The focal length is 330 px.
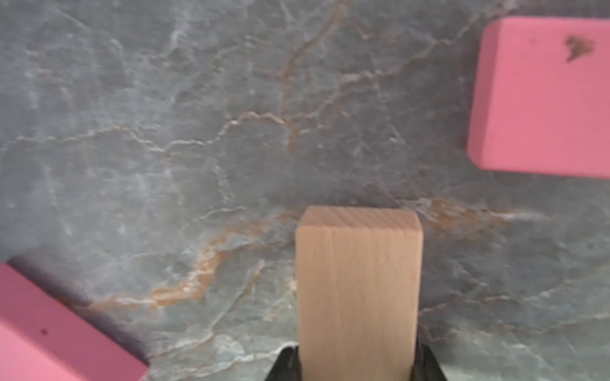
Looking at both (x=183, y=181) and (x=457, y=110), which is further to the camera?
(x=183, y=181)

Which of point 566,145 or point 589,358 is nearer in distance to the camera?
point 566,145

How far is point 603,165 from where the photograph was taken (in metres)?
0.061

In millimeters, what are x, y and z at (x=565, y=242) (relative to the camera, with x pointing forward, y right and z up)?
(79, 69, -13)

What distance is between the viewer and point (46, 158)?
0.111m

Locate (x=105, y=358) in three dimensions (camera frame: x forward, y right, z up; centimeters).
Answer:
(11.9, -6.4, -5.1)

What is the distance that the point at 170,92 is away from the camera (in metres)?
0.096

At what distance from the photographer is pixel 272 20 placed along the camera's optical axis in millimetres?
84

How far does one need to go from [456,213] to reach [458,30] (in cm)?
4.3

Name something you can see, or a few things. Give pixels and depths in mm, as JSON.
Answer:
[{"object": "tan brick", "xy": [358, 294], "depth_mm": 77}]

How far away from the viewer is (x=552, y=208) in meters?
0.078

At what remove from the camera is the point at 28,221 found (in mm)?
120

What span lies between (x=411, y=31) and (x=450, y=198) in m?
0.041

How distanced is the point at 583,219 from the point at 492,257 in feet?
0.079

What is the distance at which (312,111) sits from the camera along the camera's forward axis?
8.7cm

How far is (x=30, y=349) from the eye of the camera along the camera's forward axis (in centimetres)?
11.2

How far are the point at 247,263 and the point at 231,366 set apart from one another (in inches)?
1.45

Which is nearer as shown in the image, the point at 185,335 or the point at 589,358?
the point at 589,358
